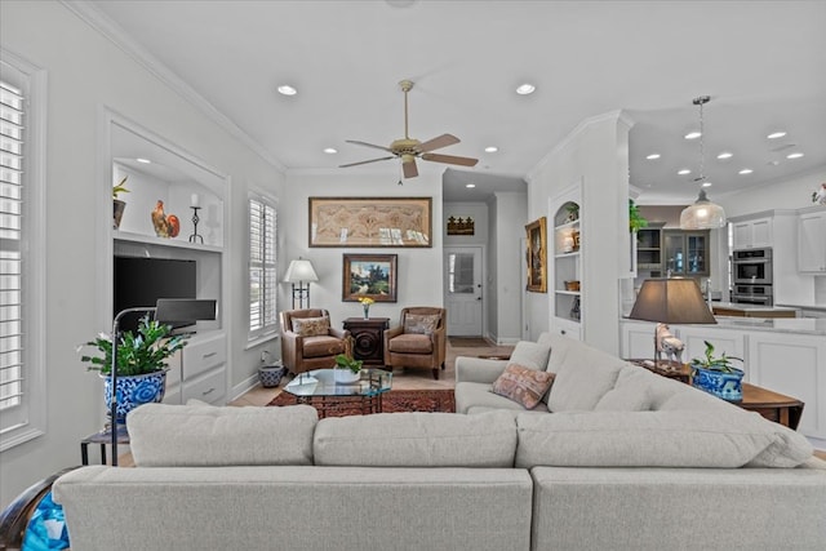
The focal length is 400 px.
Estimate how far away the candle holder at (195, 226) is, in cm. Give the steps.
Opposite edges: (196, 206), (196, 243)
Real size: about 36.9 cm
Apparent size = 243 - 206 = 37 px
Depth = focal length * real size / apparent size = 400 * 36.9 / 37 = 398.9 cm
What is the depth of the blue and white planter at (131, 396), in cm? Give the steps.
Opposite edges: (104, 395), (164, 395)
Real size: about 29.3 cm
Apparent size = 164 - 104 = 60 px
Depth = focal length * real size / apparent size = 400 * 29.3 / 60 = 195.3 cm
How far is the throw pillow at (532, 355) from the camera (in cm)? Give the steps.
Opposite edges: (512, 351), (548, 359)
Real size: about 28.2 cm
Apparent size = sqrt((548 - 512)^2 + (359 - 351)^2) = 37 px
Depth = focal length * real size / apparent size = 400 * 28.2 / 37 = 304.9 cm
